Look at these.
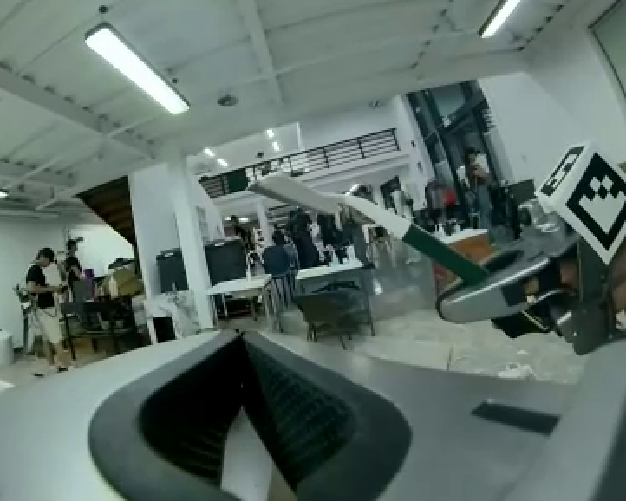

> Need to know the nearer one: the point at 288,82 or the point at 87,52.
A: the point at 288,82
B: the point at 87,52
B
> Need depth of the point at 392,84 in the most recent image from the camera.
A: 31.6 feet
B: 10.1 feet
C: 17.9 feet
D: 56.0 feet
B
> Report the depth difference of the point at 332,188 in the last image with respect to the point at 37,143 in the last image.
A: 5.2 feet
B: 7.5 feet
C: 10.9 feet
C
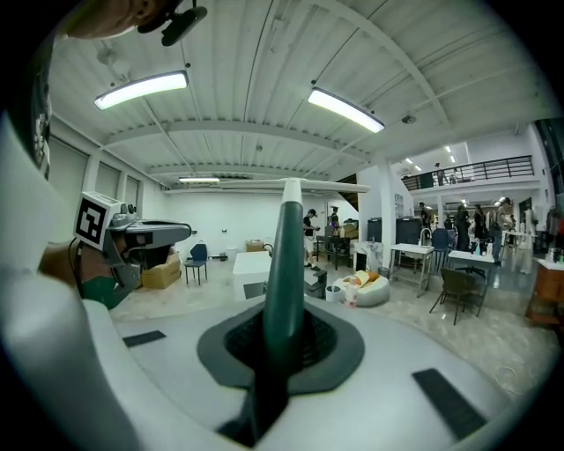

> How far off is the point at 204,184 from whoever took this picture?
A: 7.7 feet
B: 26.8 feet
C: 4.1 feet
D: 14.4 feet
D
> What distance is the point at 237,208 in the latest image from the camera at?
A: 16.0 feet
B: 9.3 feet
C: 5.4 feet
A
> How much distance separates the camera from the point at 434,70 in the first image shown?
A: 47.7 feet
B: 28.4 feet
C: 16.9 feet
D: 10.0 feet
D
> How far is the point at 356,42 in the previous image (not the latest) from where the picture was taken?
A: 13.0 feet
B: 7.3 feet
B
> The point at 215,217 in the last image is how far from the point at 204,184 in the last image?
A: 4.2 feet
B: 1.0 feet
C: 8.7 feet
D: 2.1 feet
A
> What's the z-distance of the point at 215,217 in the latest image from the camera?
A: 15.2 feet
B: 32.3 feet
A
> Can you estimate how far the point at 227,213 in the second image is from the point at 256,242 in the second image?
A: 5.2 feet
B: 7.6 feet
A
